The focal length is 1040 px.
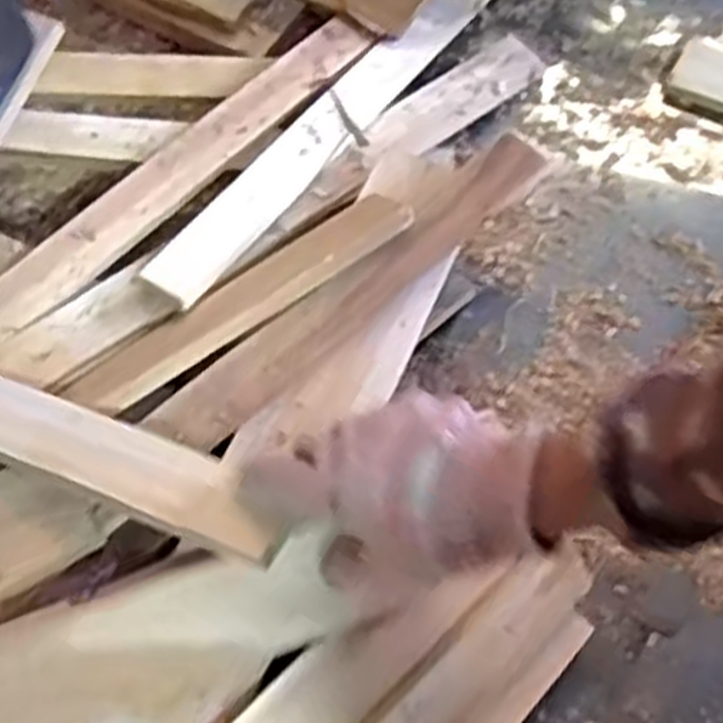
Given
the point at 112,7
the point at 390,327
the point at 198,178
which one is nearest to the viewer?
the point at 390,327

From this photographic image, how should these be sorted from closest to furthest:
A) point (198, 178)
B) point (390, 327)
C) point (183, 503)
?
point (183, 503)
point (390, 327)
point (198, 178)

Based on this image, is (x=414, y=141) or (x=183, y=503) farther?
(x=414, y=141)

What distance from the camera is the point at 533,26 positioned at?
895 millimetres

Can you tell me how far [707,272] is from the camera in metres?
0.770

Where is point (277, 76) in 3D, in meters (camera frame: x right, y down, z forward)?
(-0.068, -0.228, 0.820)

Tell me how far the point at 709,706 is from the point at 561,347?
0.837 ft

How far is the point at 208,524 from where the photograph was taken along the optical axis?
578 millimetres

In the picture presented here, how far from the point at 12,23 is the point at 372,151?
0.270 metres

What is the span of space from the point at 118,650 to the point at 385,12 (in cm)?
54.0

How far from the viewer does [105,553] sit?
0.648 meters

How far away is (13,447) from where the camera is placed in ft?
2.033

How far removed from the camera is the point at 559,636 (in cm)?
63.6

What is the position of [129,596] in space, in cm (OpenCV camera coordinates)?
(-12.8, 12.9, 58.3)

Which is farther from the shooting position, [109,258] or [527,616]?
[109,258]

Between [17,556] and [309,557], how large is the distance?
0.171 metres

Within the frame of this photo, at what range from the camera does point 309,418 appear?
2.191 feet

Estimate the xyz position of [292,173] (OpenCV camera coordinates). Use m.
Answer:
(-0.051, -0.138, 0.759)

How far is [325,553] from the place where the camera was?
0.588 meters

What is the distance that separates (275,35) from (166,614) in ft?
1.673

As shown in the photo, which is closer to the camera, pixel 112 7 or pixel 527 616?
pixel 527 616

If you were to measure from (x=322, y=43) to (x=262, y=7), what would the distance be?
0.086 meters

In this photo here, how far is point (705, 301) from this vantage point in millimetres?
760
